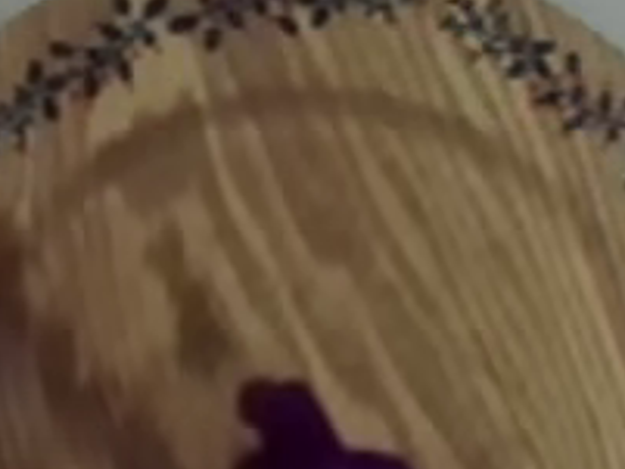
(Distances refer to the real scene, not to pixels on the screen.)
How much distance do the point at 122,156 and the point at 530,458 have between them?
0.166m

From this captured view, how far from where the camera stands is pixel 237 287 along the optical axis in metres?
0.388

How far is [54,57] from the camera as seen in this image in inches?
15.38

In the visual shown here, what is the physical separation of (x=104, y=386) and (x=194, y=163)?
0.079 meters

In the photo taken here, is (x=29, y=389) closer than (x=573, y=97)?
Yes

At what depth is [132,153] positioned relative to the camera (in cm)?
39.1

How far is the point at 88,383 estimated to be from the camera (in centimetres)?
37.4

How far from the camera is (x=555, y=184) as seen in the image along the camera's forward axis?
0.408 meters

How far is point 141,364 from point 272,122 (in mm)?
92

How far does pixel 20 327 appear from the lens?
373 millimetres

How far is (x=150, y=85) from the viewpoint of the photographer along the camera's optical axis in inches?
15.63

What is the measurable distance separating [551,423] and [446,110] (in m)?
0.113

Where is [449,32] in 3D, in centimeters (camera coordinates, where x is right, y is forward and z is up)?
(4.8, 41.8, 7.1)

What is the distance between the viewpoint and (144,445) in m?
0.373

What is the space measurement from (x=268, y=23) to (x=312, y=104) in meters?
0.032

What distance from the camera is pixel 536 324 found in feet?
1.305

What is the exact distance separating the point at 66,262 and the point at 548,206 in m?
0.162

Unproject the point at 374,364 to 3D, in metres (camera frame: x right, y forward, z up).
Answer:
(0.020, 0.388, -0.042)

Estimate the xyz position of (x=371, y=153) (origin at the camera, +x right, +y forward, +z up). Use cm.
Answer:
(2.0, 40.7, 2.7)
